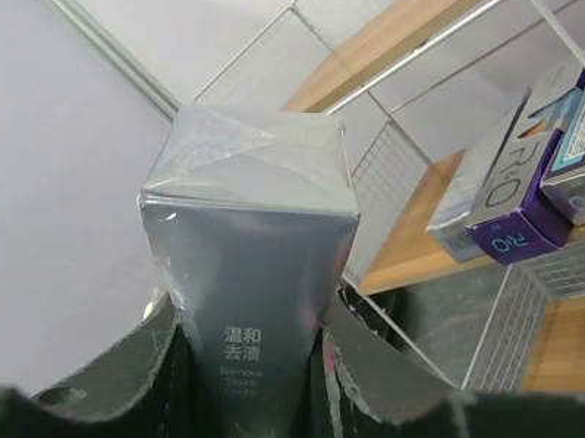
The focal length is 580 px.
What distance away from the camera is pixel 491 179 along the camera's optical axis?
41.0cm

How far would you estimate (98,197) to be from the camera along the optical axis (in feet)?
3.101

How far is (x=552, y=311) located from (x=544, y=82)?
0.333 meters

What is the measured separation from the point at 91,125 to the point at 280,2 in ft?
1.399

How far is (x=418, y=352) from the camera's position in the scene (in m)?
0.847

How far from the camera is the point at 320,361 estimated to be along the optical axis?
3.80 inches

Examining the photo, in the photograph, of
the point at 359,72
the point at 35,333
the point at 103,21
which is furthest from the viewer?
the point at 103,21

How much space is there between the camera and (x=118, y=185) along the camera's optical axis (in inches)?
38.03

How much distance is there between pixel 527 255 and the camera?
14.64 inches

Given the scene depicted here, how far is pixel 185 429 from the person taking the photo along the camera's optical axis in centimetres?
9.4

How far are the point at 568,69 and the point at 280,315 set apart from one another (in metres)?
0.430

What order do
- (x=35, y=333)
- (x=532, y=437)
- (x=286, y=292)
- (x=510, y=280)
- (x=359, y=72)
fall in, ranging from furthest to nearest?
1. (x=35, y=333)
2. (x=510, y=280)
3. (x=359, y=72)
4. (x=286, y=292)
5. (x=532, y=437)

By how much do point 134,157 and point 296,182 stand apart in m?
0.944

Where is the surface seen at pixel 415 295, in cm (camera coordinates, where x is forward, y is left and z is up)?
(98.6, -20.7, -12.8)

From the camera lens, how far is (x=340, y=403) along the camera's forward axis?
74mm

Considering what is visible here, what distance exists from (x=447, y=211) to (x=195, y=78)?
614 mm

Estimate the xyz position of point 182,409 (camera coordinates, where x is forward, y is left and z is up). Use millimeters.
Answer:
(89, 17, -30)

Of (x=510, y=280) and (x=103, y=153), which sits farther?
(x=103, y=153)

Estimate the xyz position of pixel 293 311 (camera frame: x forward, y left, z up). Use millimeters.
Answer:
(103, 0, -16)

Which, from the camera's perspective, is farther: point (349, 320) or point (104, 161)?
point (104, 161)

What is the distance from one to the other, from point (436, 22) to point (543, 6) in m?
0.058

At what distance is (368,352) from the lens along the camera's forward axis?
9.2 cm

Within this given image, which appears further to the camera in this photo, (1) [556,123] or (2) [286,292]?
(1) [556,123]
